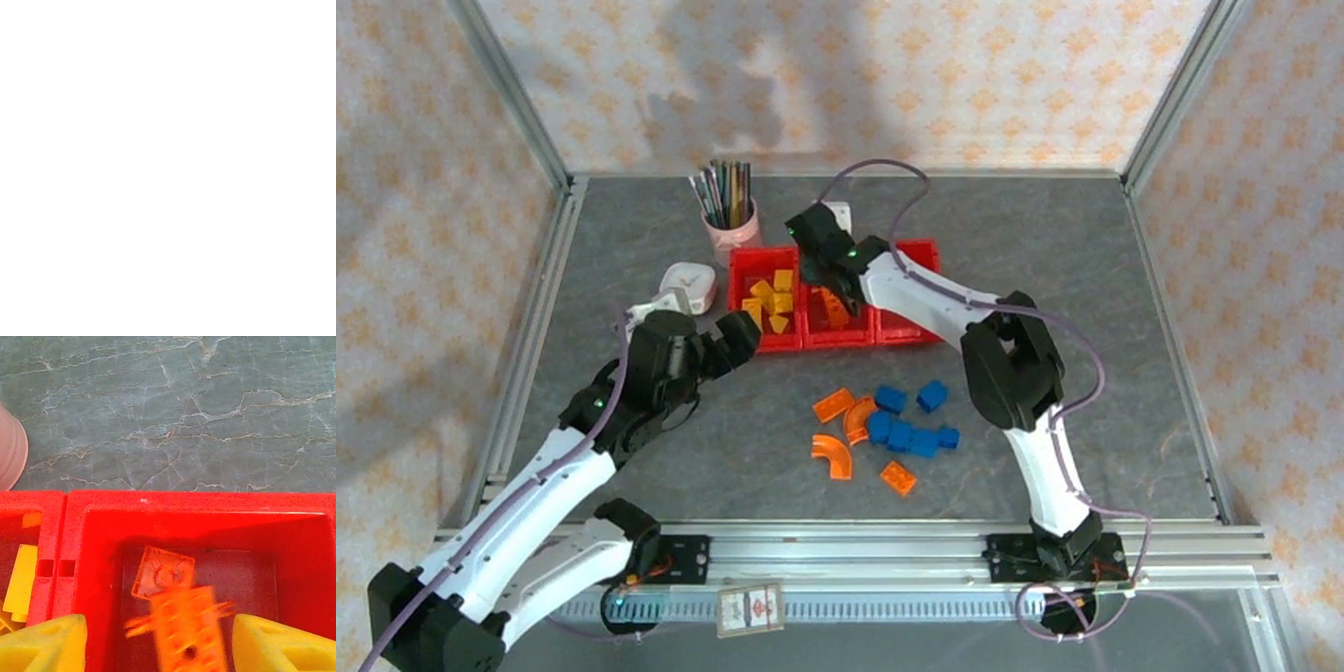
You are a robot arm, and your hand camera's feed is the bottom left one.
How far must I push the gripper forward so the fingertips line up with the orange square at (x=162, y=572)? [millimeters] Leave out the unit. 75
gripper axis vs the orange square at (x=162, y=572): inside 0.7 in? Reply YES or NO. NO.
